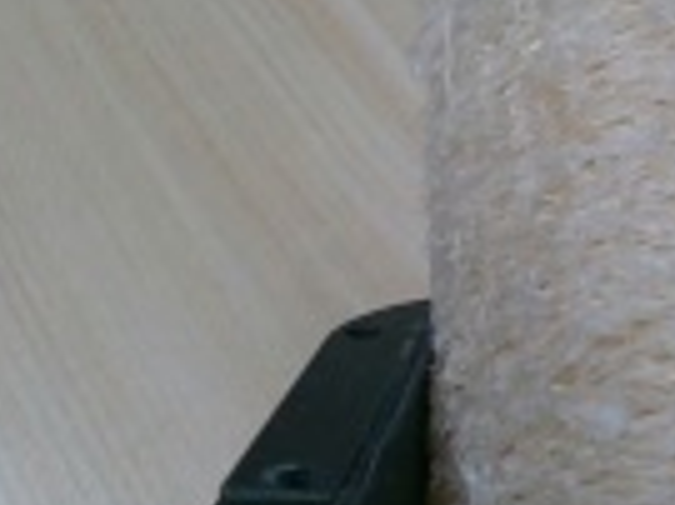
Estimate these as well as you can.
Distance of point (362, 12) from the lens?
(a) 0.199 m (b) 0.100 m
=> (a)
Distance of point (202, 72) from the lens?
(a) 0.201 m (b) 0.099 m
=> (a)
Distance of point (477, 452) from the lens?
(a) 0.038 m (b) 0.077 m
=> (b)
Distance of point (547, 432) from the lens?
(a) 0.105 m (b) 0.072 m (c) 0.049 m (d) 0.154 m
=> (b)
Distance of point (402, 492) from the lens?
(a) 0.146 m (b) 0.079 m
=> (b)
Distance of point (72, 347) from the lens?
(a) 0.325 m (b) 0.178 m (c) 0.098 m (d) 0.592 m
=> (b)
